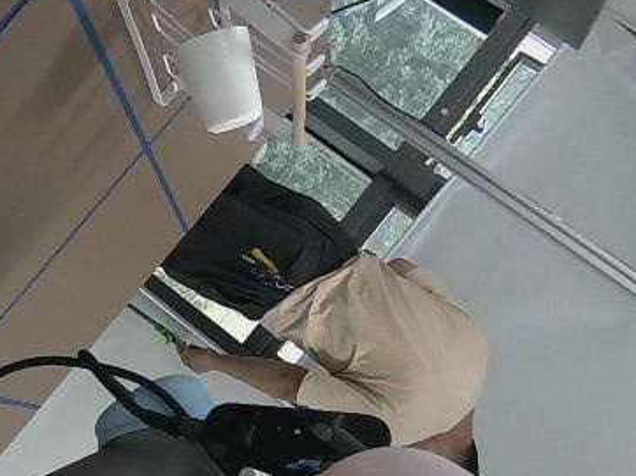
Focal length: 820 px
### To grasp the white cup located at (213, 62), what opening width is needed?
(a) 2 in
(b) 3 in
(b)

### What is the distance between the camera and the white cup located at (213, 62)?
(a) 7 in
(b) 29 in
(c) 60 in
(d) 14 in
(b)

